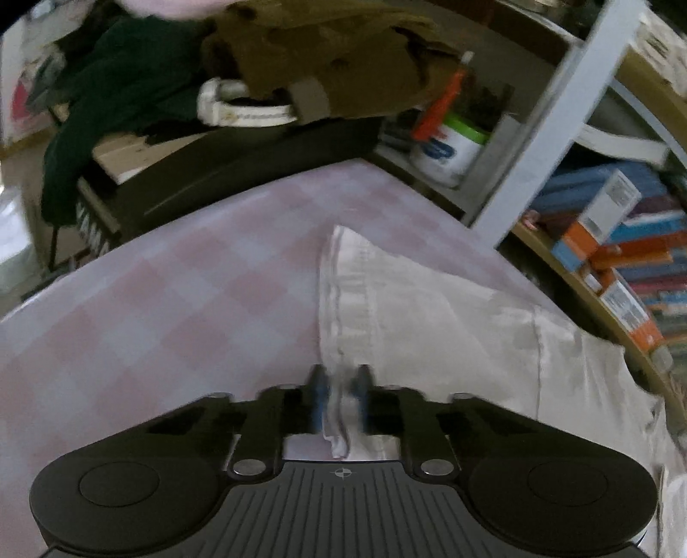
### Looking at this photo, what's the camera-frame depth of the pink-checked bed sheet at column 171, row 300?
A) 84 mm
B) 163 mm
B) 163 mm

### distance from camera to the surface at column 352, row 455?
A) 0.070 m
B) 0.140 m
B) 0.140 m

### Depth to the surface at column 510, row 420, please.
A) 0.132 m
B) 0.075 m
B) 0.075 m

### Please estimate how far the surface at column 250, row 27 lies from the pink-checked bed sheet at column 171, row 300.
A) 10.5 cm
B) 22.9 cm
B) 22.9 cm

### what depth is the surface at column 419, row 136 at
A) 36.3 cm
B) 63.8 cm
A) 36.3 cm

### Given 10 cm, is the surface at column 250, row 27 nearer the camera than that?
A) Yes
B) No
B) No

